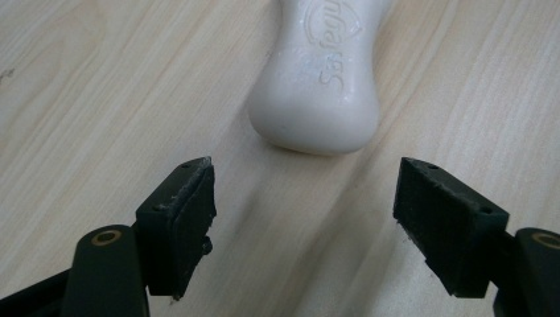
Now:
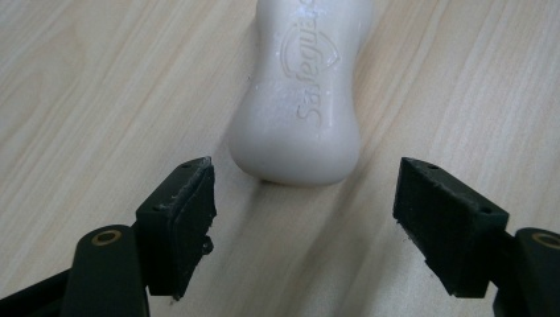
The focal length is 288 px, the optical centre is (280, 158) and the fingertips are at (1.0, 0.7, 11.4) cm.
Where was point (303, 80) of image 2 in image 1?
[326, 47]
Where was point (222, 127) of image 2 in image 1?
[240, 98]
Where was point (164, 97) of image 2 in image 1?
[183, 67]
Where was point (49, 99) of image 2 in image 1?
[70, 66]
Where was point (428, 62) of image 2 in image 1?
[446, 42]
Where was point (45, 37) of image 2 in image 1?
[68, 6]
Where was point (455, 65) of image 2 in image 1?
[473, 45]
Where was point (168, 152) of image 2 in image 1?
[185, 122]
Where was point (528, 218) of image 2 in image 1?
[533, 216]
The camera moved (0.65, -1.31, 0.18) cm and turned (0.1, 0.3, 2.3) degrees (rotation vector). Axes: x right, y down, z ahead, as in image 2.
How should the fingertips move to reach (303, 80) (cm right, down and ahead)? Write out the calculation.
In image 1: (326, 47)
Lens distortion: small
Without the rotation = (326, 47) rotated by (-0.1, -0.3, -2.3) degrees = (320, 46)
Shift in y = 46 − 80 = -34 px
Pixels from centre = 46 − 158 = -112 px
Depth = (focal length × move down − pixels from centre × move ahead) / shift = (288 × (-1.31) − (-112) × 0.18) / (-34) = (-377.28 − (-20.16)) / (-34) = -357.12 / (-34) = 10.5 cm
Right of the camera = (x − centre x) × depth / focal length = (303 − 280) × 10.5 / 288 = 0.8 cm
Down from the camera = (y − centre y) × depth / focal length = (80 − 158) × 10.5 / 288 = -2.8 cm
Offset = (right, down, depth) − fingertips = (0.8, -2.8, 10.5) − (1.0, 0.7, 11.4) = (-0.2, -3.5, -0.9) cm
Between the fingers? no
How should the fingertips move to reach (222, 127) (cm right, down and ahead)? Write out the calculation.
In image 1: (240, 98)
Lens distortion: small
Without the rotation = (240, 98) rotated by (-0.1, -0.3, -2.3) degrees = (236, 100)
Shift in y = 100 − 127 = -27 px
Pixels from centre = 100 − 158 = -58 px
Depth = (focal length × move down − pixels from centre × move ahead) / shift = (288 × (-1.31) − (-58) × 0.18) / (-27) = (-377.28 − (-10.44)) / (-27) = -366.84 / (-27) = 13.6 cm
Right of the camera = (x − centre x) × depth / focal length = (222 − 280) × 13.6 / 288 = -2.7 cm
Down from the camera = (y − centre y) × depth / focal length = (127 − 158) × 13.6 / 288 = -1.5 cm
Offset = (right, down, depth) − fingertips = (-2.7, -1.5, 13.6) − (1.0, 0.7, 11.4) = (-3.7, -2.2, 2.2) cm
Between the fingers? no
